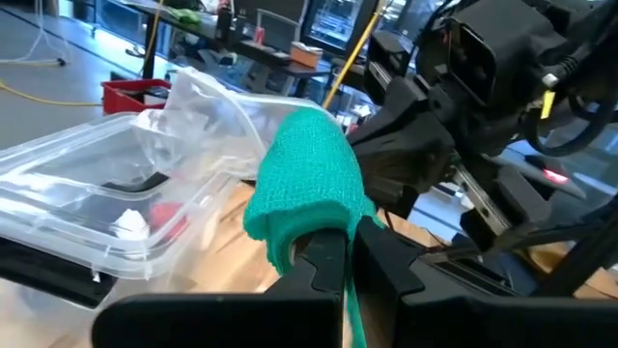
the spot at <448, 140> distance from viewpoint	19 cm
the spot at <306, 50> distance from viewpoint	239 cm
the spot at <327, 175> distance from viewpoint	10 cm
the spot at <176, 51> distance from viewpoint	366 cm
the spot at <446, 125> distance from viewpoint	20 cm
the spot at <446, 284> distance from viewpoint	6 cm
